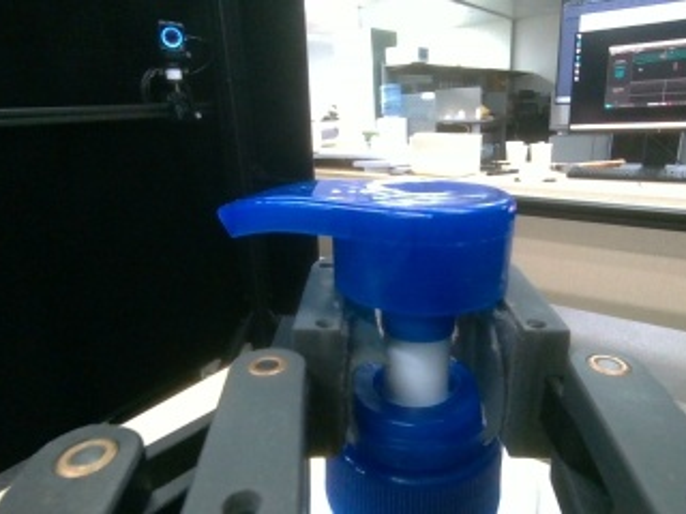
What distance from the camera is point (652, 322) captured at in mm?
1403

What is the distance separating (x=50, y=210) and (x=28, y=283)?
192 millimetres

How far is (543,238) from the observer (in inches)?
60.33

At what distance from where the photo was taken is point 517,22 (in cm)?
500.8

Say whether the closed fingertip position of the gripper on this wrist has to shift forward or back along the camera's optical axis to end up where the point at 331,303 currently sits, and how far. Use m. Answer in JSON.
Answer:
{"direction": "back", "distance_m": 0.023}

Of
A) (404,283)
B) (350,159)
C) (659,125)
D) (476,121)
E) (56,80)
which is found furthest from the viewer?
(476,121)

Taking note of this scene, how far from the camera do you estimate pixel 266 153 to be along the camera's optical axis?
5.055 ft

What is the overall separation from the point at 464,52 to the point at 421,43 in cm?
49.6

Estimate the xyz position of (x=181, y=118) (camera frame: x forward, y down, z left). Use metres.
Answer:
(1.389, -0.407, 0.473)

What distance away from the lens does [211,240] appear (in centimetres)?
160.6

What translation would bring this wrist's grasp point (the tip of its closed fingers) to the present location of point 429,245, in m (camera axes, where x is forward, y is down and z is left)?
(-0.036, -0.011, 0.000)

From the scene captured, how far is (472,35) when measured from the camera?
5.049 meters

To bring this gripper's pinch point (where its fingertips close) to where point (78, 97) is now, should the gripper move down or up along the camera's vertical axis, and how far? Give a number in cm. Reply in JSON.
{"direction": "up", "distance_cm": 42.7}

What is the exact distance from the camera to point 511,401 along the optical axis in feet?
0.268

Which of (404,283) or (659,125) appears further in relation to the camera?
(659,125)

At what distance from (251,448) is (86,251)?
1425 mm

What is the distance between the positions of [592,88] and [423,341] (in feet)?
6.157

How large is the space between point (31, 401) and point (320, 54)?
453.9 centimetres

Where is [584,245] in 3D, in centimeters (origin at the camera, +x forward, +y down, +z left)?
(145.8, -3.8, -77.8)

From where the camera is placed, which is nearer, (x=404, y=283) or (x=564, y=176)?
(x=404, y=283)

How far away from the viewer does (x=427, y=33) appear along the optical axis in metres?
5.027

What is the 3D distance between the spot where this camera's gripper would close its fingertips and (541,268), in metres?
1.610

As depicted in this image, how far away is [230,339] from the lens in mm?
1742

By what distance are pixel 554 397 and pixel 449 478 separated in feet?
0.079

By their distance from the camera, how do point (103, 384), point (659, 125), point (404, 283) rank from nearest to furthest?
point (404, 283)
point (103, 384)
point (659, 125)

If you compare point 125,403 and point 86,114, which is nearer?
point 86,114

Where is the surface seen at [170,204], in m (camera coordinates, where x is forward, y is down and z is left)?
(1.472, -0.163, 0.534)
